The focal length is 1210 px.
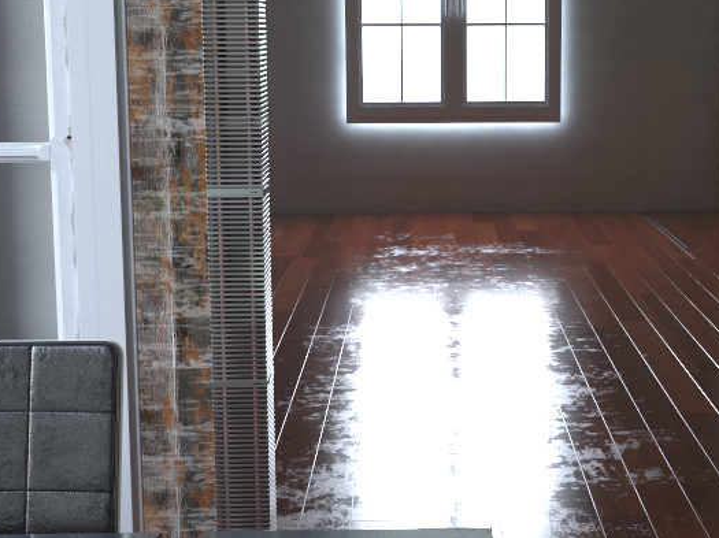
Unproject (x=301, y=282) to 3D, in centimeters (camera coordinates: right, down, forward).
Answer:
(-31, 7, 675)

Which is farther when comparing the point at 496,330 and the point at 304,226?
the point at 304,226

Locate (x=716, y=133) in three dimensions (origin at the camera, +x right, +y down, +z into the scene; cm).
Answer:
(268, -101, 888)

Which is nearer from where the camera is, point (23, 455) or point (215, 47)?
point (23, 455)

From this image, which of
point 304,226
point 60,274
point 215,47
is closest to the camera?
point 215,47

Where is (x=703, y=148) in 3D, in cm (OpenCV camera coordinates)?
(258, -90, 890)

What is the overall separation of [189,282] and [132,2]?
58cm

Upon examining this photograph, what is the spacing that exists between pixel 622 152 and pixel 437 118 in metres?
1.42

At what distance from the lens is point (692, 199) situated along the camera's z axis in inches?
354

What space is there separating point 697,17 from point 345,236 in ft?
10.2

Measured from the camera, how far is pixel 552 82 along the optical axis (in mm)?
8735

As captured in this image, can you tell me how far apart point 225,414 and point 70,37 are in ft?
2.70

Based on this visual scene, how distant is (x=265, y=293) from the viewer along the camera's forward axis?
249 cm

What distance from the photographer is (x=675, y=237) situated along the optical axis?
7988 millimetres

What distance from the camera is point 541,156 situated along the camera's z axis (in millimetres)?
8983

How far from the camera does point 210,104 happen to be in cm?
245

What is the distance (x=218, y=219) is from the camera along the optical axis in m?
2.47

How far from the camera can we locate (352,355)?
17.4 ft

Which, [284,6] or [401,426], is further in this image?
[284,6]

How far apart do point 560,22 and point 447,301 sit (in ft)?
10.8

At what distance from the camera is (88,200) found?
250cm

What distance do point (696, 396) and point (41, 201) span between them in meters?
2.73

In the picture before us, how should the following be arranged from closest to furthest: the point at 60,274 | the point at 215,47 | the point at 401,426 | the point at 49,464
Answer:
the point at 49,464 < the point at 215,47 < the point at 60,274 < the point at 401,426
